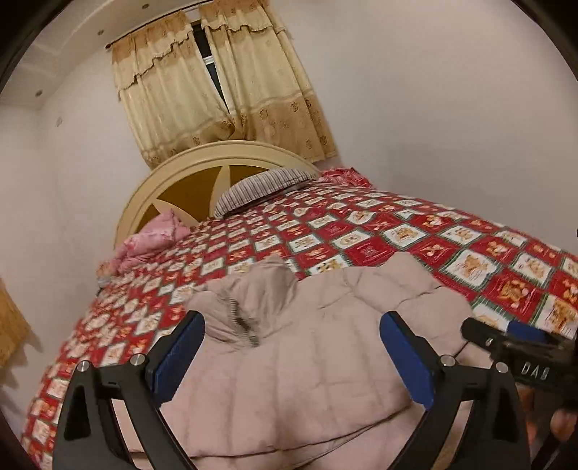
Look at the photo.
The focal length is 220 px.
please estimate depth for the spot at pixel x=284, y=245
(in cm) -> ~63.7 cm.
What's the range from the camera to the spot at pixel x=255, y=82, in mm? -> ~1354 mm.
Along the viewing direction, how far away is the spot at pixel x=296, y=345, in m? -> ~0.260 m.
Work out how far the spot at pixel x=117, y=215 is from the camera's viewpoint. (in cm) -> ~142.6 cm.
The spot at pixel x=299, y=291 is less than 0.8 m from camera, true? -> Yes.
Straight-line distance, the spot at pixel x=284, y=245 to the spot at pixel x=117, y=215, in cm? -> ~165.8 cm.
